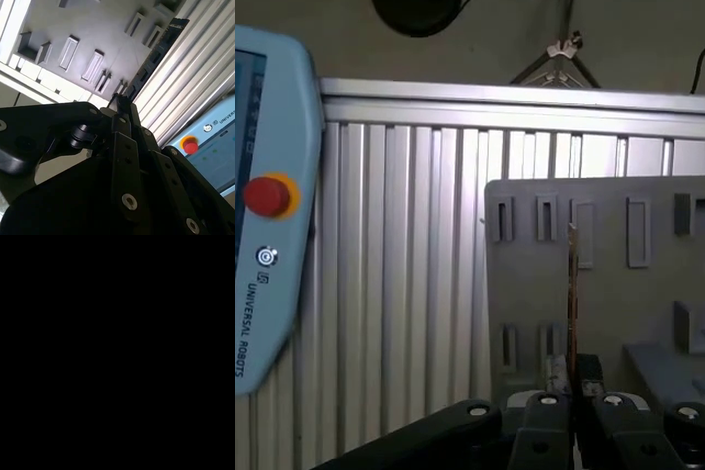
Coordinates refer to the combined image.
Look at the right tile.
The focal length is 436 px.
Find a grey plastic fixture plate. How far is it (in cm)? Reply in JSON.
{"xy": [622, 307], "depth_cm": 37.4}
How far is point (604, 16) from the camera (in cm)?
114.3
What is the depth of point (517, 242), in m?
0.37
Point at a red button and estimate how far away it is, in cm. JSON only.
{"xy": [266, 197], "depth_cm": 32.0}
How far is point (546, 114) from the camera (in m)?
0.37
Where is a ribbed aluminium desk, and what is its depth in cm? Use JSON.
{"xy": [402, 297], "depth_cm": 37.9}
